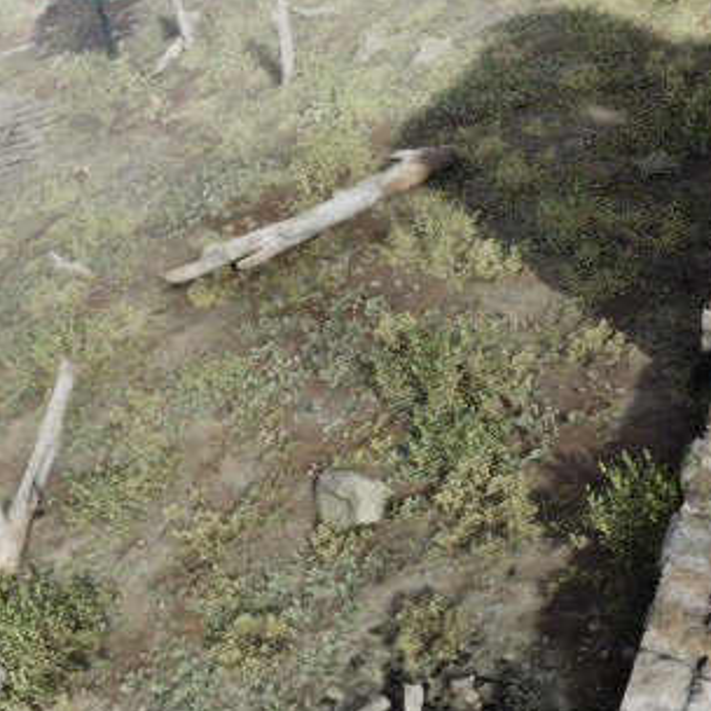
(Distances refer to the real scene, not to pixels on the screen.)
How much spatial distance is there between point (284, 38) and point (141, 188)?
17.9 ft

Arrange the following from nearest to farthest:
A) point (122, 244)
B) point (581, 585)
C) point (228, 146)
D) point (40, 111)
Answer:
point (581, 585) → point (122, 244) → point (228, 146) → point (40, 111)

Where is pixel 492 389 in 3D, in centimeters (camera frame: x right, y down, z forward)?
(177, 54, 1071)

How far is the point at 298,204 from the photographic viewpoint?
1484 cm

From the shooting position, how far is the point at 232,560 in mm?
9282

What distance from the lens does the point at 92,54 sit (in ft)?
95.0

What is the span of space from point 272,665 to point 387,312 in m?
6.17

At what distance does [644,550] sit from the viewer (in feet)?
25.3

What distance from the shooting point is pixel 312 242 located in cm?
1393

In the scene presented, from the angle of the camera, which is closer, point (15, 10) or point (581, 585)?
point (581, 585)

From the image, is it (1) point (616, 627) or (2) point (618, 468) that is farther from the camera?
(2) point (618, 468)

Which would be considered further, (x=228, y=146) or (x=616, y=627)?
(x=228, y=146)

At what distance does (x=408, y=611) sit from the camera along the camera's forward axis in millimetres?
8033

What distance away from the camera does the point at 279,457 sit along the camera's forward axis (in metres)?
10.4

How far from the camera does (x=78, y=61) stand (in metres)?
27.6

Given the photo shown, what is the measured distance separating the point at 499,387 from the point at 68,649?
6529 millimetres

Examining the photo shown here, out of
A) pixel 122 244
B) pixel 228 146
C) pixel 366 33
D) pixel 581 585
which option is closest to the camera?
pixel 581 585

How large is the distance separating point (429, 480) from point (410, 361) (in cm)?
207

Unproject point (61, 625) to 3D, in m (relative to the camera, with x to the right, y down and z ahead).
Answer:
(-3.53, 3.26, 8.24)

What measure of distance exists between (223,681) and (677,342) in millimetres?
7212

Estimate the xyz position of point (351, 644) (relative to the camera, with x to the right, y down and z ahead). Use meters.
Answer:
(-0.05, 3.17, 7.93)

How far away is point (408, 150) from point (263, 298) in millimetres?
3681

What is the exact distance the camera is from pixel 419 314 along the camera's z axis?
1212cm
